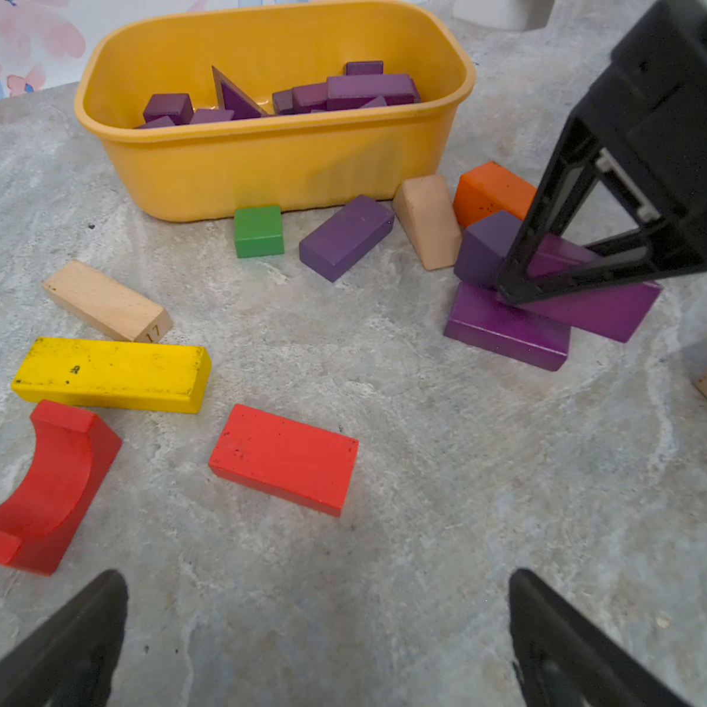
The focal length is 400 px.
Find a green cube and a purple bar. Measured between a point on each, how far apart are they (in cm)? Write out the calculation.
Green cube: at (258, 229), depth ≈ 24.9 cm
Purple bar: at (360, 224), depth ≈ 24.8 cm
Offset in the image plane ≈ 6.4 cm
Depth offset = 24.9 - 24.8 = 0.1 cm
Distance = sqrt(offset in the image plane^2 + depth offset^2) = sqrt(6.4^2 + 0.1^2) = 6.4 cm
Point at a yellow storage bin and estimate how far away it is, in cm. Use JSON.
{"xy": [309, 160], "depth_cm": 24.0}
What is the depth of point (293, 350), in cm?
21.7
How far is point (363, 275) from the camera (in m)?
0.246
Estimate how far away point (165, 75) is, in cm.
31.6
